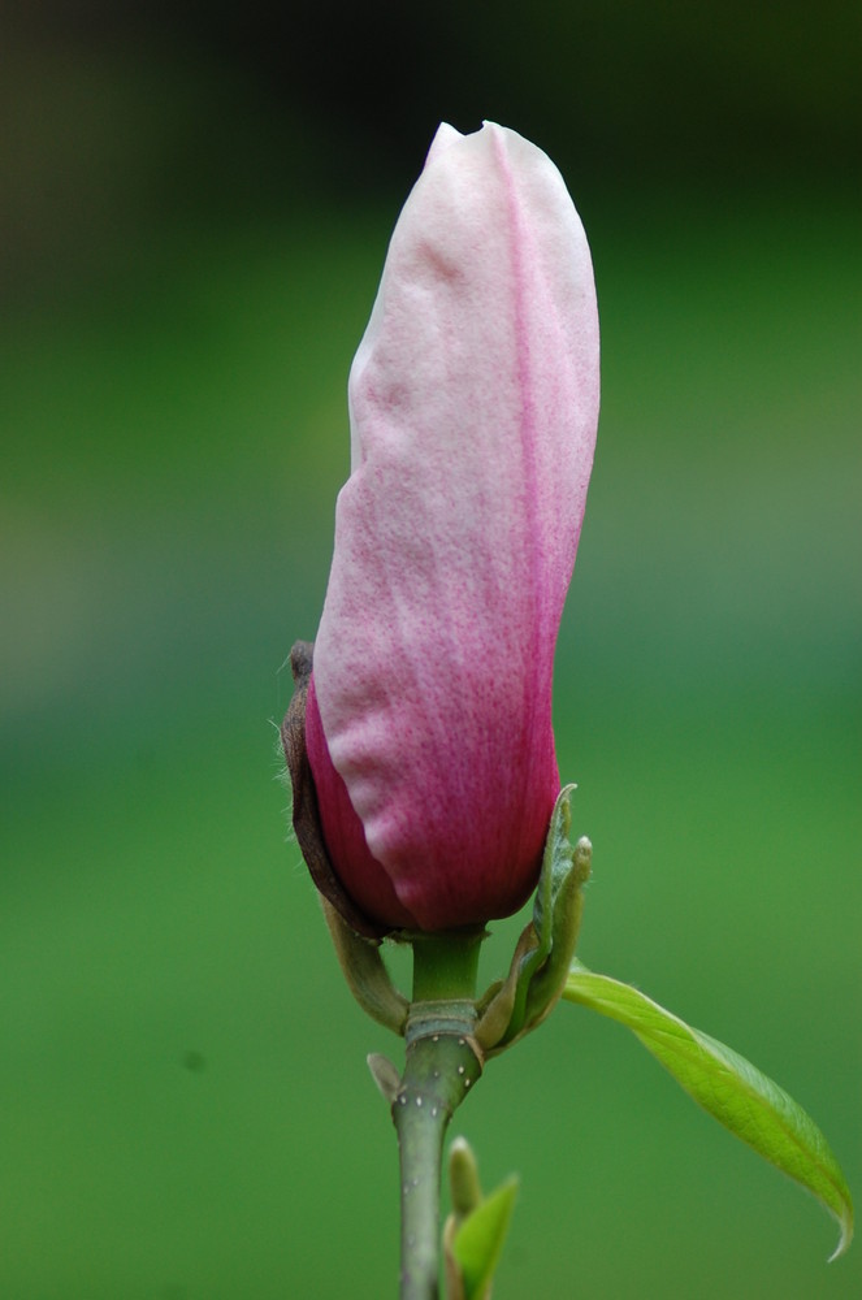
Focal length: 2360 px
(1) How far from the camera would you say the brown bud sheath is?
(A) 16.4 cm
(B) 24.0 cm
Solution: (B)
(2) Find the distance between the green leaf near (727, 1090) and the camera.
(A) 39.6 cm
(B) 25.5 cm
Solution: (B)
(3) Kindly provide the distance between the brown bud sheath near (310, 800) and the green leaf near (727, 1090).
(A) 2.6 cm
(B) 26.6 cm
(C) 5.7 cm
(D) 12.3 cm
Solution: (C)
(4) Please tell me the depth of the magnolia flower bud as seen from the camera.
(A) 22.5 cm
(B) 13.4 cm
Solution: (A)
(5) From the camera, how far is the point at (520, 741)?
(A) 15.2 cm
(B) 23.1 cm
Solution: (B)
(6) Calculate the distance from the magnolia flower bud near (455, 540) to the point at (520, 741).
Solution: 2.1 cm.
